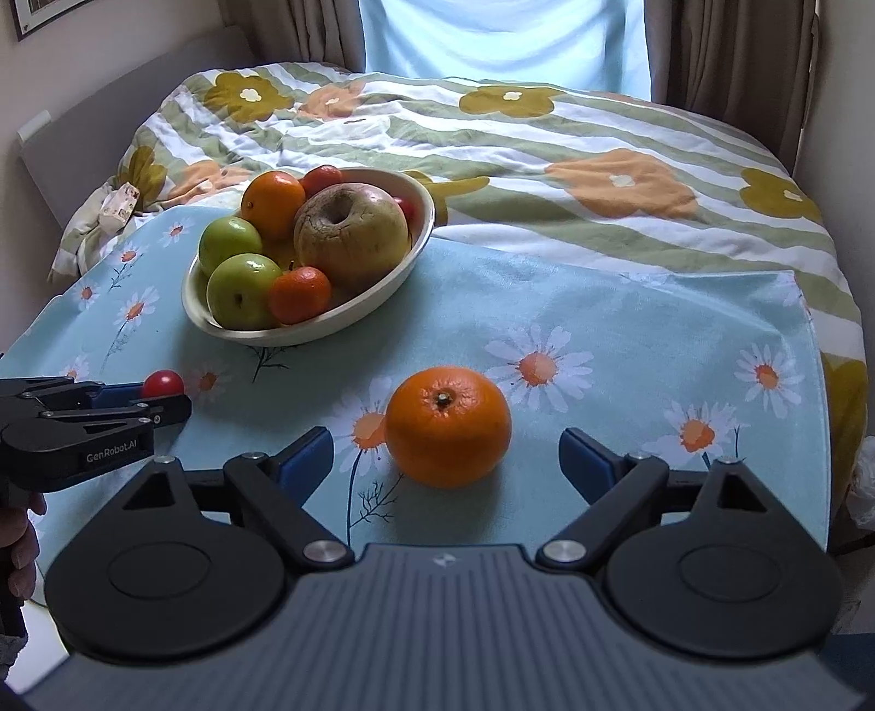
Prompt: Keeping the tomato at pixel (162, 383) visible while masking the large orange at pixel (448, 418), from which side of the image should a card slide in: left or right?
Response: right

Prompt: Suppose the tomato at pixel (162, 383) is centered in the frame; which way should the camera turn to center the large orange at pixel (448, 418) instead, right or left?
Response: right

